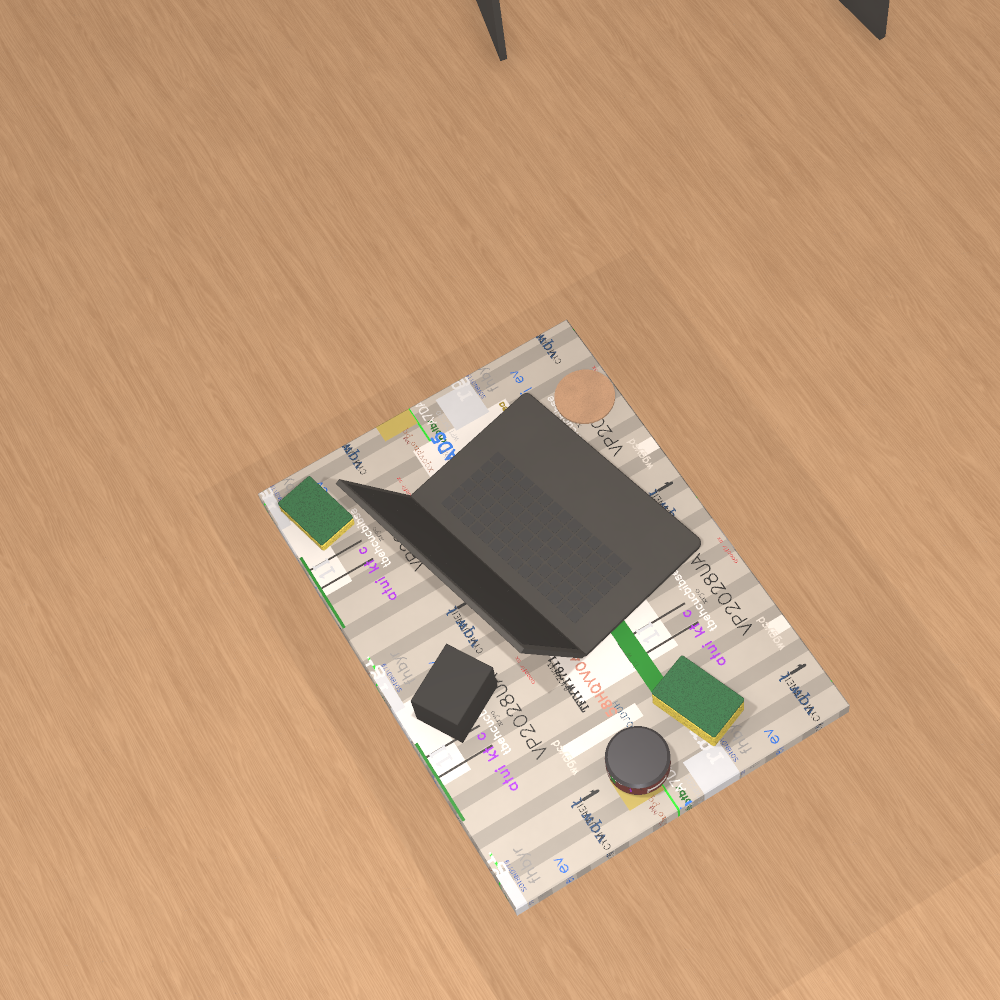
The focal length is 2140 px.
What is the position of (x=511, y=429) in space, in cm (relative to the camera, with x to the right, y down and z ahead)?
(1.6, -9.9, 302.4)

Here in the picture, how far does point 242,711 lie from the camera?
354.2 centimetres

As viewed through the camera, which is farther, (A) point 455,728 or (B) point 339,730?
(B) point 339,730

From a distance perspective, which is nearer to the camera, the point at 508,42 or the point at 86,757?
the point at 86,757

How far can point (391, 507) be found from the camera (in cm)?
285.3

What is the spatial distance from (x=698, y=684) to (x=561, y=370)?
53.4 cm

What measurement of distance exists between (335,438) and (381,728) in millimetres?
549

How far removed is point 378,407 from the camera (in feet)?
12.380

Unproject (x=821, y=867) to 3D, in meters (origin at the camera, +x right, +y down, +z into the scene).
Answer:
(0.501, 0.573, 3.341)

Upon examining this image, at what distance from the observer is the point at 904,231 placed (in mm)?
3838

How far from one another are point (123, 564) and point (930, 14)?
1821 mm

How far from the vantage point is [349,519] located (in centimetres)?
297.0

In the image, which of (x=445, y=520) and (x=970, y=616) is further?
(x=970, y=616)

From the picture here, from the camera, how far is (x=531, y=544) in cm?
294.1

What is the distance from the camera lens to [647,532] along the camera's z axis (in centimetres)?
293.4

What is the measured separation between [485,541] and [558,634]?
18.3 centimetres

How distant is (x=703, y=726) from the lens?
2775 mm
